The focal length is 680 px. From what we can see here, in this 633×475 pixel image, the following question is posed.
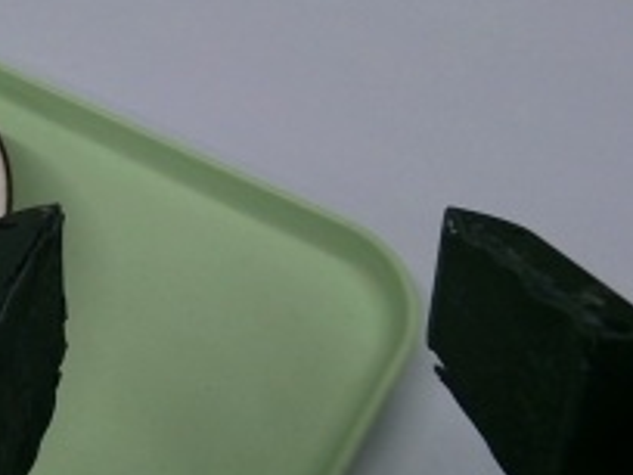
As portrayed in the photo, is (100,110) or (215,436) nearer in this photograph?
(215,436)

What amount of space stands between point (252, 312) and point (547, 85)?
0.17 meters

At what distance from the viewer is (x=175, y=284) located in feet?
0.70

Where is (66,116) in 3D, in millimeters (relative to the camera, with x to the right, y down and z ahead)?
(-97, -47, 248)

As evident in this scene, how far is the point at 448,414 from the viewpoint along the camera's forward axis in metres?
0.20

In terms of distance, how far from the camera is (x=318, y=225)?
0.736 ft

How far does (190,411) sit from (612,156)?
0.603 feet

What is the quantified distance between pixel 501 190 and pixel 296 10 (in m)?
0.13

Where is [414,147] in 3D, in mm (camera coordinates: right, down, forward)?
(35, -35, 267)

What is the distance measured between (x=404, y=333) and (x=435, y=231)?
0.05 m

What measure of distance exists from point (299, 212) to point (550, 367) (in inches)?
5.91

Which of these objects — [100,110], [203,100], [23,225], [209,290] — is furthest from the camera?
[203,100]

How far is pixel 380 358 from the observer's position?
0.20 m

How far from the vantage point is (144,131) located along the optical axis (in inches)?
9.45

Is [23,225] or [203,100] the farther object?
[203,100]

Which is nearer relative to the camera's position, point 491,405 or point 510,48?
point 491,405

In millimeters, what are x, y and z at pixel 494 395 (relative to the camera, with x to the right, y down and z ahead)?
(21, 19, 90)

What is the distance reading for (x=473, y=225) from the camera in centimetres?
9.8

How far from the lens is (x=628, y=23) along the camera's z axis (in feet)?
1.09

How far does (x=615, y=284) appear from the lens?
0.23 m

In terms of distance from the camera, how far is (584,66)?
309 mm

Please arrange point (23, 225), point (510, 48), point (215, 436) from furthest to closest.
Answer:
point (510, 48)
point (215, 436)
point (23, 225)

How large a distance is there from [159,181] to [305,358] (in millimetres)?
85
